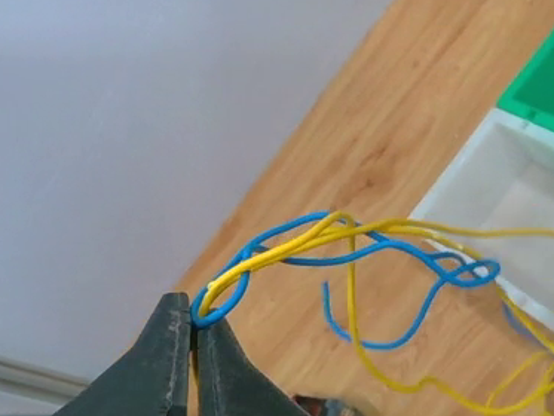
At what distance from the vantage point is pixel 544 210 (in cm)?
57.3

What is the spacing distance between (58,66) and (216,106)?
0.190 metres

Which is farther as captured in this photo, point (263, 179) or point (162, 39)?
point (263, 179)

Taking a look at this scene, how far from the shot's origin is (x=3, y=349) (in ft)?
2.486

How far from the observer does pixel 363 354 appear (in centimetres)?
62.1

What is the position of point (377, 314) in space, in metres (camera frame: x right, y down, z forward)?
(0.096, 0.104, 0.637)

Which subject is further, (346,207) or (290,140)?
(290,140)

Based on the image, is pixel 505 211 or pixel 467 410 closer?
pixel 467 410

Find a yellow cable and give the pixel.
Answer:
[300, 241]

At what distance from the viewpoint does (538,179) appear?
1.927 ft

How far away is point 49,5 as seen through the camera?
597 mm

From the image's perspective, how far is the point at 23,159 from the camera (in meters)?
0.656

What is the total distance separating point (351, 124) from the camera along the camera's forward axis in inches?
29.95

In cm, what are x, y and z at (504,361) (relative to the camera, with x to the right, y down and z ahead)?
(18.3, 12.6, 54.4)

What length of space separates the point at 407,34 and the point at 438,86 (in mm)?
94

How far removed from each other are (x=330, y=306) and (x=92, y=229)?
291 mm

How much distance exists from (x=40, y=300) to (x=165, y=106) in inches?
11.07

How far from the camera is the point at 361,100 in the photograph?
2.504ft
